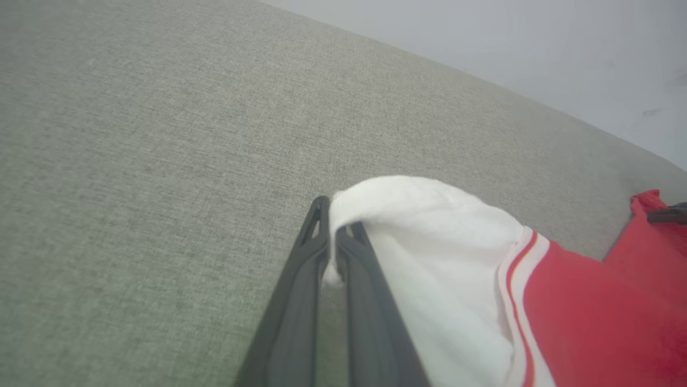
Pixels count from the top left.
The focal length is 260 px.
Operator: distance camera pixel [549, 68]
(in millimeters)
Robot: 559 mm
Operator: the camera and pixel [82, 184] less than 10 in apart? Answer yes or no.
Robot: yes
